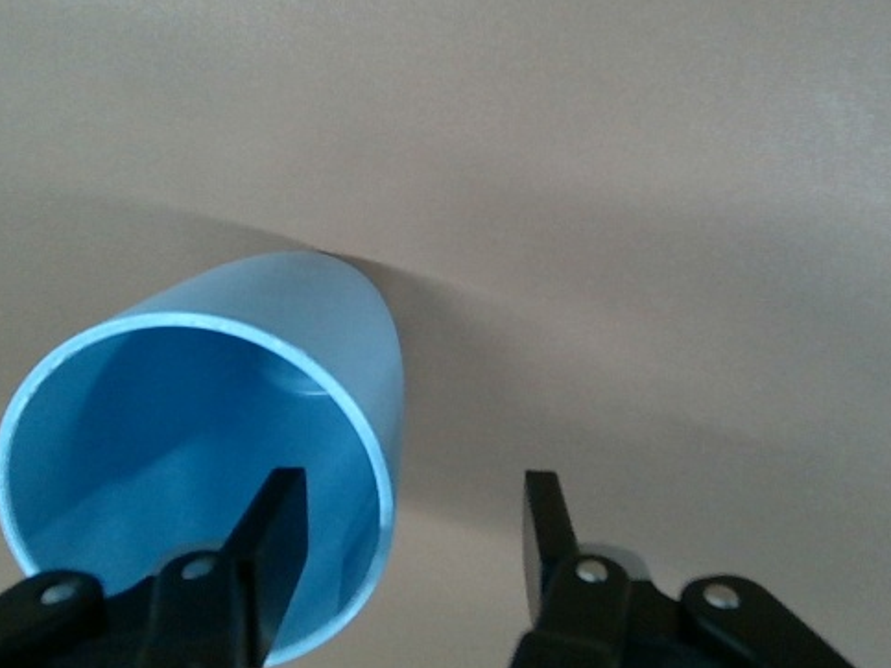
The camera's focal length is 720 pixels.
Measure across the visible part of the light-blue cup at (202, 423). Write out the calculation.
True span ≈ 6.8 cm
Edges: (41, 363), (395, 495)
Apparent span = √((395 - 41)² + (495 - 363)²) = 378 px
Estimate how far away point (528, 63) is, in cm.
21.7
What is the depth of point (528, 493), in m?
0.145
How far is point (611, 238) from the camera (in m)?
0.229
